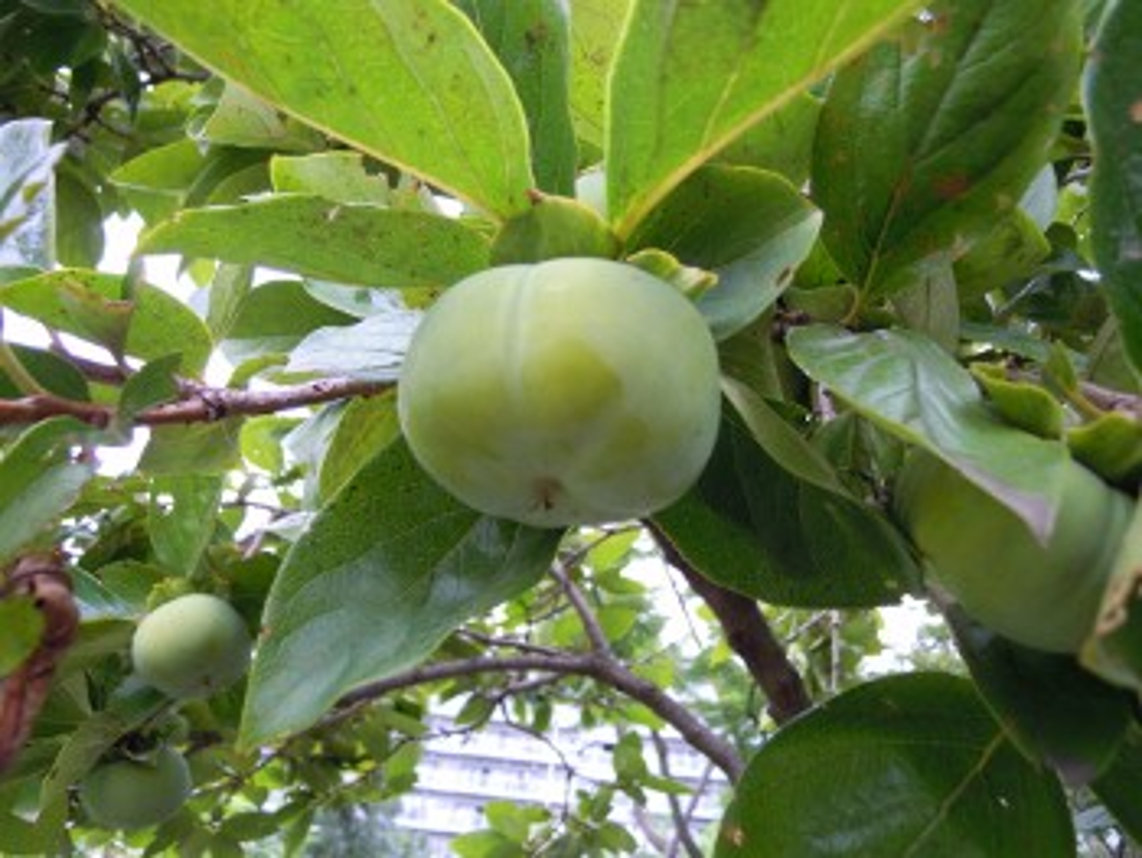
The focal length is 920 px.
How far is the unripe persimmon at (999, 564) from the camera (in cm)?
22.5
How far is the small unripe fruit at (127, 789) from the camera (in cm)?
49.0
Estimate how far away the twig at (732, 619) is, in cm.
45.0
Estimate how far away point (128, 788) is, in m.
0.465
